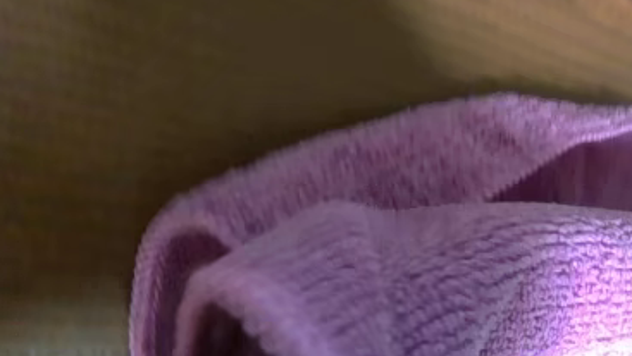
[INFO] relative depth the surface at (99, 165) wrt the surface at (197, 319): 2.1 centimetres
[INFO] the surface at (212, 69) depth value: 12.3 centimetres
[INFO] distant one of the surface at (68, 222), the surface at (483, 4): the surface at (483, 4)
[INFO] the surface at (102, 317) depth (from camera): 11.6 centimetres
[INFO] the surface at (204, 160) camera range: 12.3 centimetres
